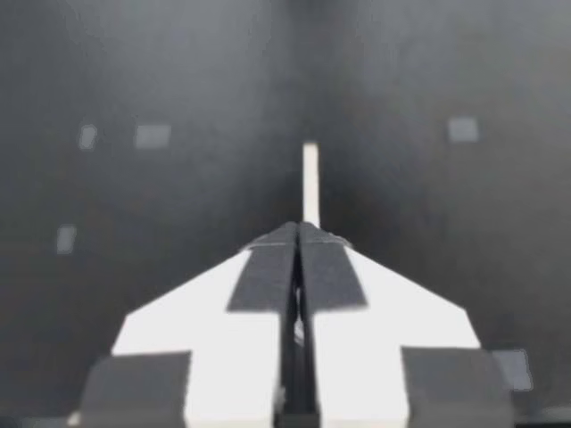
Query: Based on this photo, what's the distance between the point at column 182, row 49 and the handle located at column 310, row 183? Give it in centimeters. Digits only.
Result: 14.3
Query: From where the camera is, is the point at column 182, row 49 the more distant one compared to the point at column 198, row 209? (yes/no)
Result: yes
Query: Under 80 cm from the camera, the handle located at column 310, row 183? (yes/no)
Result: yes
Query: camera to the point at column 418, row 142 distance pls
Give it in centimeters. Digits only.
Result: 36.7
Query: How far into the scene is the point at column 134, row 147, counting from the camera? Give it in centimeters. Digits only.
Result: 37.1
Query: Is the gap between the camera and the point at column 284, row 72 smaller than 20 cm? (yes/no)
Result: no
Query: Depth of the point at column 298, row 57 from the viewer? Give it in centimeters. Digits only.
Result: 39.9
